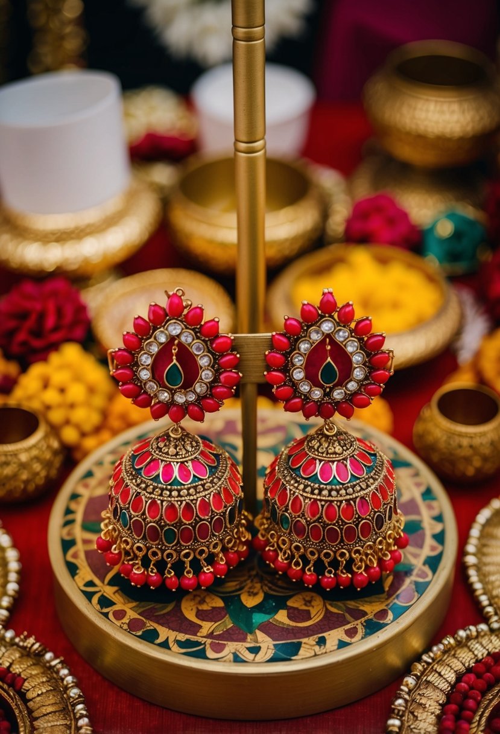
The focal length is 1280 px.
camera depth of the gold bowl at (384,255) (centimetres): 55.5
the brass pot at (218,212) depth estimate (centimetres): 56.1
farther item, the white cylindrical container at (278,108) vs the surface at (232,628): white cylindrical container at (278,108)
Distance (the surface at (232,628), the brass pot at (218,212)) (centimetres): 22.3
